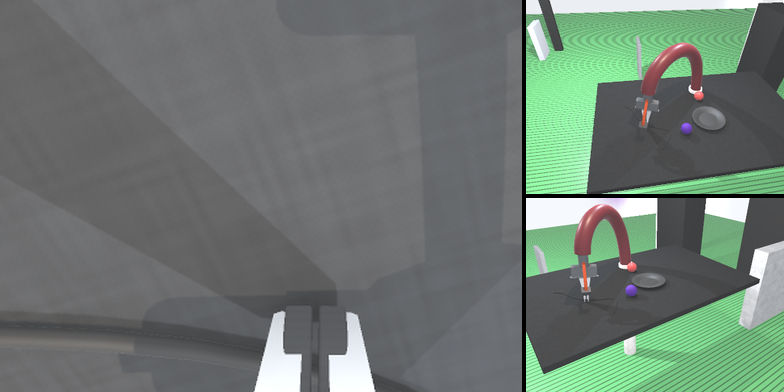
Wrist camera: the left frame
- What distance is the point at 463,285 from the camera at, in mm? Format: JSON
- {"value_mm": 103}
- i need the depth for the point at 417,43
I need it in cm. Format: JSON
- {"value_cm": 8.0}
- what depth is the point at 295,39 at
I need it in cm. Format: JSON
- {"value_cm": 8.2}
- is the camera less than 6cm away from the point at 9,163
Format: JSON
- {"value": false}
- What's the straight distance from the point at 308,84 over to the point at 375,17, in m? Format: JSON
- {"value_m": 0.017}
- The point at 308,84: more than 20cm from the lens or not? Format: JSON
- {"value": false}
